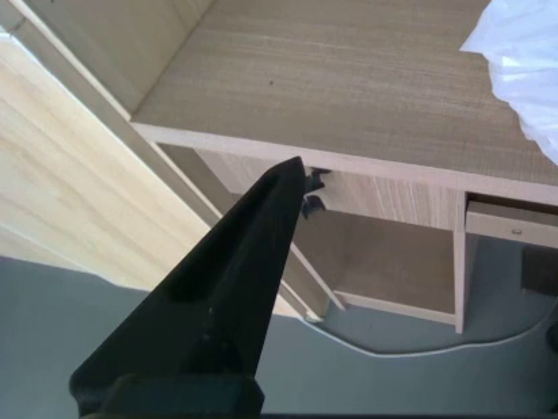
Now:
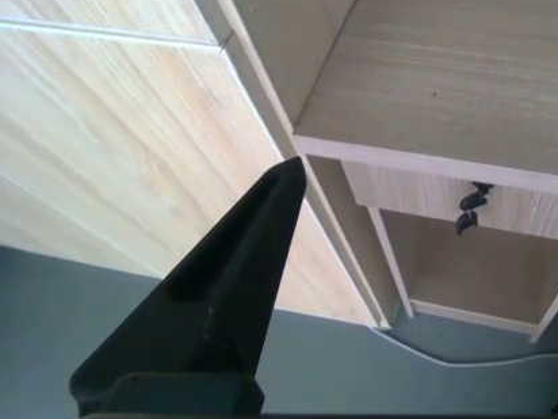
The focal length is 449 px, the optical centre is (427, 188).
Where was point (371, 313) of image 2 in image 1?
[291, 305]
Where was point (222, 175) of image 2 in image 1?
[83, 162]
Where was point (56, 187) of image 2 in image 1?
out of view
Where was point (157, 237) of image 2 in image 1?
[61, 229]
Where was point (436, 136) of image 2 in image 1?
[263, 122]
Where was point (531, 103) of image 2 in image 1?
[360, 90]
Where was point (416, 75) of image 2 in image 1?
[259, 64]
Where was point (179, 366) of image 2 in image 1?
on the gripper
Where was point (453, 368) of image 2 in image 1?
[380, 358]
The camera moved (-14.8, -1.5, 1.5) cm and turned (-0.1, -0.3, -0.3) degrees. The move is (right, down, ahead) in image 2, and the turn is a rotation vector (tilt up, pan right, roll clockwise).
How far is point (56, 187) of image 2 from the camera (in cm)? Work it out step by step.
Same point in image 1: out of view, so can't triangulate
Depth ~ 55.7 cm
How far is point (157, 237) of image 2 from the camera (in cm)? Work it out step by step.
Same point in image 1: (61, 229)
Lens distortion: small
With the camera's turn undone = (61, 229) rotated by (0.1, 0.3, 0.3) degrees = (65, 226)
Parallax in x = 65 - 157 = -92 px
Pixels from centre = 65 - 427 = -362 px
Depth = (focal length * move right - pixels from centre * move ahead) / parallax = (449 * (-14.8) - (-362) * 1.5) / (-92) = (-6645.2 - (-543)) / (-92) = -6102.2 / (-92) = 66.3 cm
